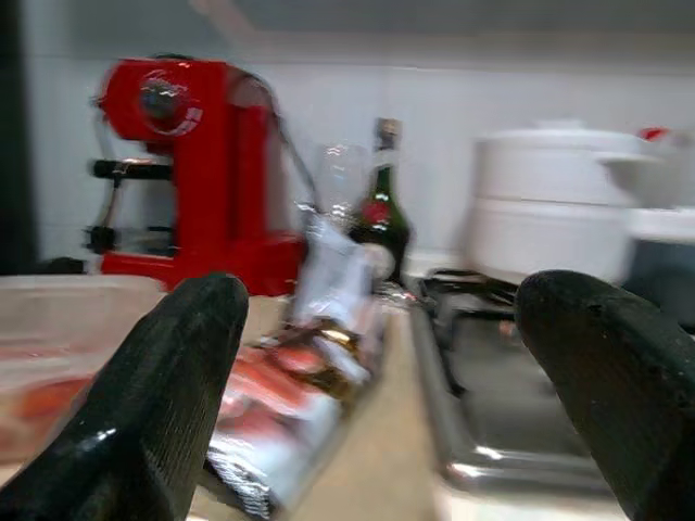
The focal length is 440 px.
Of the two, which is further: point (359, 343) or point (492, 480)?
point (359, 343)

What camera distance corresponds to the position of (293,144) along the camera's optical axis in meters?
0.695

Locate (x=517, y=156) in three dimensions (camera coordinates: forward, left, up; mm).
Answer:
(473, -186, 109)

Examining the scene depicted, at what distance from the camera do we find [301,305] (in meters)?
0.310

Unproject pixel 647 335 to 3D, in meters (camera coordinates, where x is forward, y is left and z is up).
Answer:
(0.066, -0.046, -0.012)

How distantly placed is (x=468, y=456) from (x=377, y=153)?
457 millimetres

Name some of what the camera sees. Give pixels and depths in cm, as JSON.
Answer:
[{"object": "bag", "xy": [288, 418], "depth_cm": 21.2}]

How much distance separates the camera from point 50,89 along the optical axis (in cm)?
78.3

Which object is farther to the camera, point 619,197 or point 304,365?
point 619,197

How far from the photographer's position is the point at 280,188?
0.638m

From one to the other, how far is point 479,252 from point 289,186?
30.6 cm

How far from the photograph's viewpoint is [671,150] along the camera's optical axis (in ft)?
1.693

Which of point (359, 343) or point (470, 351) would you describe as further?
point (470, 351)

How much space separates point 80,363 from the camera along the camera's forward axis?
208 millimetres

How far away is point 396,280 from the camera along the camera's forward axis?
61.2 centimetres

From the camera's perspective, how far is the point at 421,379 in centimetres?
32.8

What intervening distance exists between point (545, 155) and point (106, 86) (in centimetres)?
51.5

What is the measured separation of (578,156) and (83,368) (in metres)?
0.460
